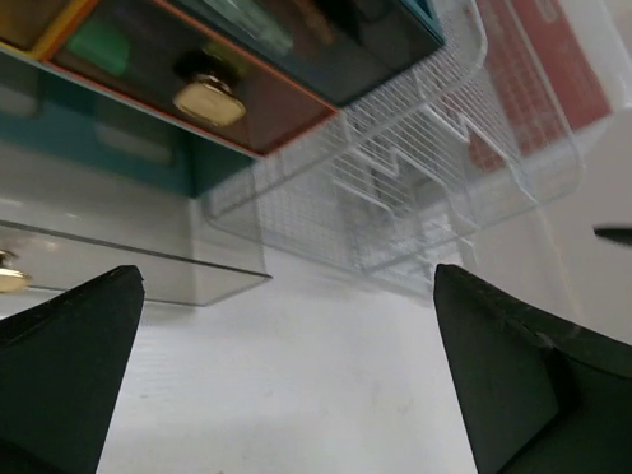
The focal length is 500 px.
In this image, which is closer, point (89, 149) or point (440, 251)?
point (89, 149)

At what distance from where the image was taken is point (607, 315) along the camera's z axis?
70.7cm

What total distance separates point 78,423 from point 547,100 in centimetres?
51.3

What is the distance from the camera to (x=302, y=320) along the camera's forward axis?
46.6cm

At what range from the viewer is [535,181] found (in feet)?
1.600

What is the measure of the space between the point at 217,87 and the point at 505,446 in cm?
23.4

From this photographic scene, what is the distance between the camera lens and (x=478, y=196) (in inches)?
20.87

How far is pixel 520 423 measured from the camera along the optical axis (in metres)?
0.094

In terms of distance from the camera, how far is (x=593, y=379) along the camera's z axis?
0.070m

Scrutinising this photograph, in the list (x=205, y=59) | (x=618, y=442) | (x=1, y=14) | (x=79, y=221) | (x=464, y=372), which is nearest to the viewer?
(x=618, y=442)

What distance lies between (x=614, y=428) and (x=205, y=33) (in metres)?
0.241

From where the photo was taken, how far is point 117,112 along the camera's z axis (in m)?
0.371

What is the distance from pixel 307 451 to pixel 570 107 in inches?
15.76

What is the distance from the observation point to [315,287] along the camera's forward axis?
1.639ft

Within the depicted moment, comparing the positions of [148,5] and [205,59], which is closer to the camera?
[148,5]

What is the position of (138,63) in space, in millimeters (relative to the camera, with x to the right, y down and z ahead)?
(-94, -92, 257)

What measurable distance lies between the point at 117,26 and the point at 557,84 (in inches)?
16.85

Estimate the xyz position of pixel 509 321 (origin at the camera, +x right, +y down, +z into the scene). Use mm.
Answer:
(37, 16, 97)

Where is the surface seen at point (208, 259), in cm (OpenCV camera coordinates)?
(-8.7, 1.8, 40.1)

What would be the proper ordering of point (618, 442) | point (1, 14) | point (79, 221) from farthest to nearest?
point (79, 221) → point (1, 14) → point (618, 442)

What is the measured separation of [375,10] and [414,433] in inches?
17.44

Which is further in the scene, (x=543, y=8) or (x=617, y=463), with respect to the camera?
(x=543, y=8)

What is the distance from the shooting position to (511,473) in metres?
0.099
